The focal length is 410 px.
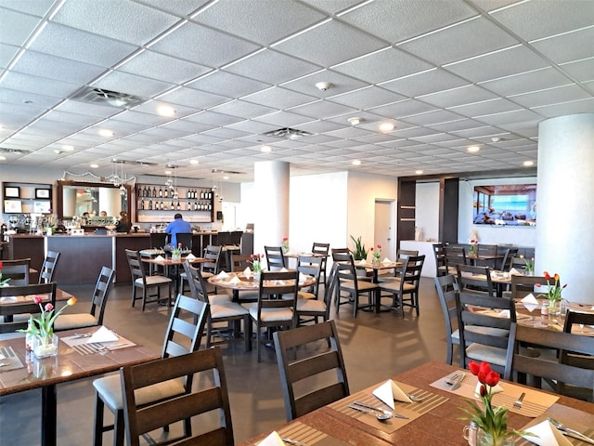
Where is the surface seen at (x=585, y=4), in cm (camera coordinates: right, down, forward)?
(181, -137, 257)

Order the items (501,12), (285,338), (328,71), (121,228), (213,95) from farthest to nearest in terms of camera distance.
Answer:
1. (121,228)
2. (213,95)
3. (328,71)
4. (501,12)
5. (285,338)

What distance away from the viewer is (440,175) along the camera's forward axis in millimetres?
11906

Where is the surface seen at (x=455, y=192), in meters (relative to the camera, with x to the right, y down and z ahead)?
(4.81, -0.92, 12.45)

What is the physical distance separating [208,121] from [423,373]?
4.75m

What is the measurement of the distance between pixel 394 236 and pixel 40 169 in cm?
1079

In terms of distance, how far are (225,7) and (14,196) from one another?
1166 centimetres

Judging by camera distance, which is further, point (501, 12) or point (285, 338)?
point (501, 12)

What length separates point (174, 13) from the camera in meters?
2.78

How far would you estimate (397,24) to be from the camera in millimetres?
2885

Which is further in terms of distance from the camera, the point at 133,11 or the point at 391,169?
the point at 391,169

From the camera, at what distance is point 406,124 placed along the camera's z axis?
593 cm

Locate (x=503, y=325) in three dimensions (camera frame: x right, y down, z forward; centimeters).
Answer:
(145, 72, 288)

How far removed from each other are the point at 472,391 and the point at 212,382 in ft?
8.59

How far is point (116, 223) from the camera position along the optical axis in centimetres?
1234

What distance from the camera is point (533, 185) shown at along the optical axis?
11.1 meters

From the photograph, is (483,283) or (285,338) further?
(483,283)

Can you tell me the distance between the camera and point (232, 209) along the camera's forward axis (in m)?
16.9

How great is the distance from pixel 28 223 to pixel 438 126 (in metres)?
11.2

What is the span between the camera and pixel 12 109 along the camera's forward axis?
17.4 feet

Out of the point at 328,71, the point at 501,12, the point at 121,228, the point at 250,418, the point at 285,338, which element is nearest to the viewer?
the point at 285,338

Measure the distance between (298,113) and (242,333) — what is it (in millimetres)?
2960

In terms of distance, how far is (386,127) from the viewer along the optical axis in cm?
610
